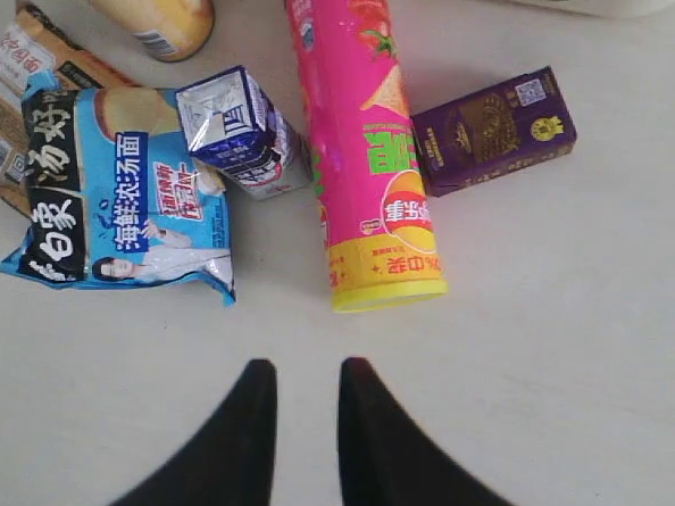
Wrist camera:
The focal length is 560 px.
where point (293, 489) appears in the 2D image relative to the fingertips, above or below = below
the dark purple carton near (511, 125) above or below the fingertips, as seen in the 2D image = above
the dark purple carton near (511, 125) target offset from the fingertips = right by 0.124 metres, up by 0.023 metres and forward by 0.237 metres
